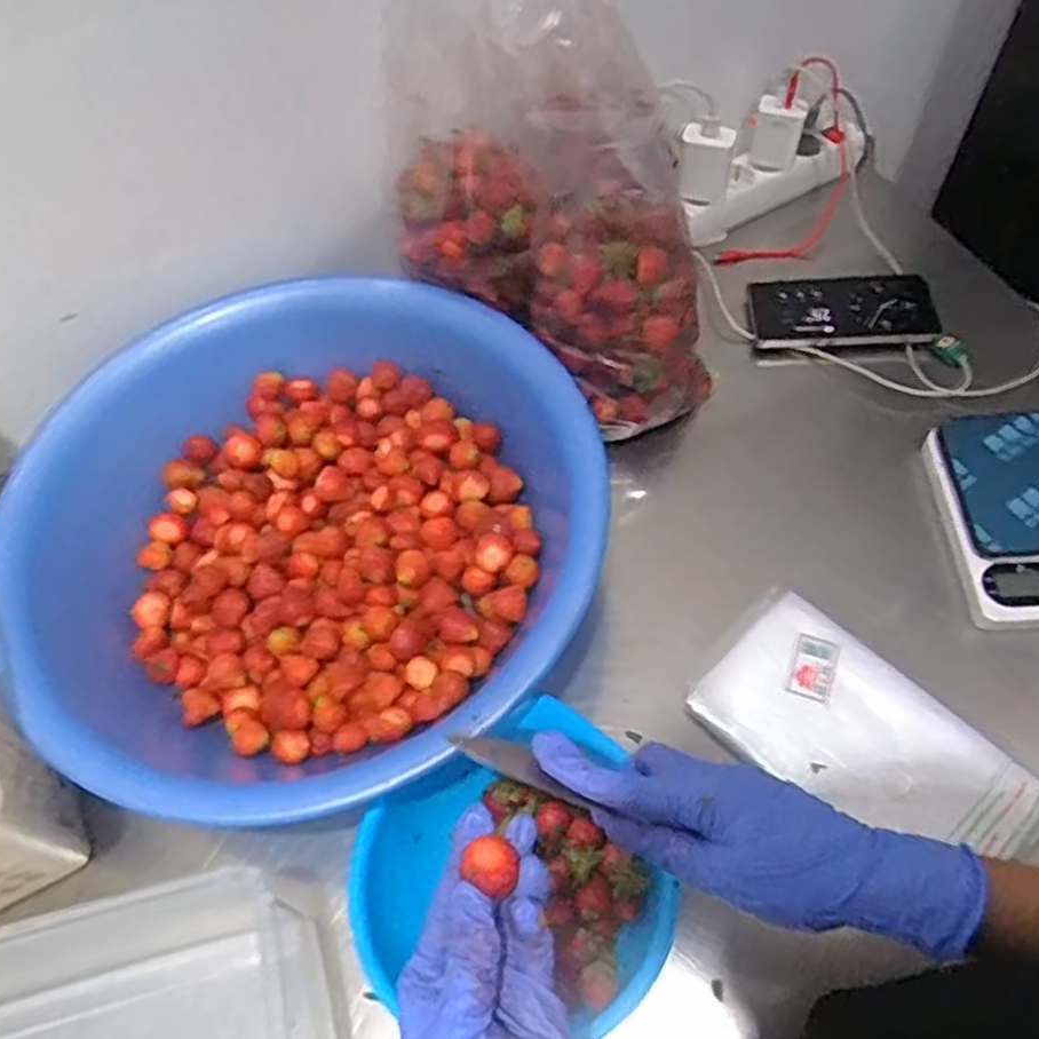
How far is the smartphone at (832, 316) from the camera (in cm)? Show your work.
Edges: (745, 316), (936, 307)
Real size parallel to the image plane ≈ 17.7 cm
Size in pixels = √((936 − 745)² + (316 − 307)²) = 191 px
Focal length ≈ 830 px
Depth = focal length × real size ÷ size in pixels = 830 × 17.7 ÷ 191 = 76.9 cm
